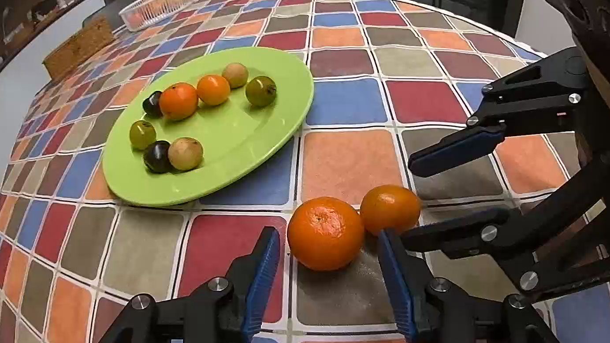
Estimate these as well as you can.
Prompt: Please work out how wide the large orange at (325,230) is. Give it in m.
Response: Roughly 0.038 m.

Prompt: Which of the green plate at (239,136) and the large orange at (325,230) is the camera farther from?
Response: The green plate.

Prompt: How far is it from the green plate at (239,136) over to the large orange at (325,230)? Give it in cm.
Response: Somewhere around 12.5 cm.

